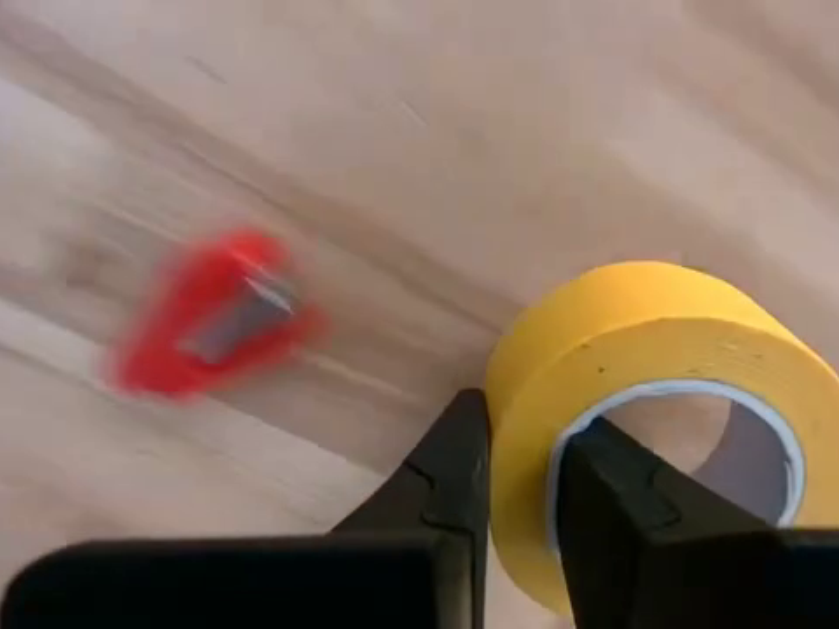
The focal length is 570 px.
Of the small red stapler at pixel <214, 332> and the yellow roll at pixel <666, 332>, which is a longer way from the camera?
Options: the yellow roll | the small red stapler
the small red stapler
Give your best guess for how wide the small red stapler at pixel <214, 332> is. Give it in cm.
2.8 centimetres
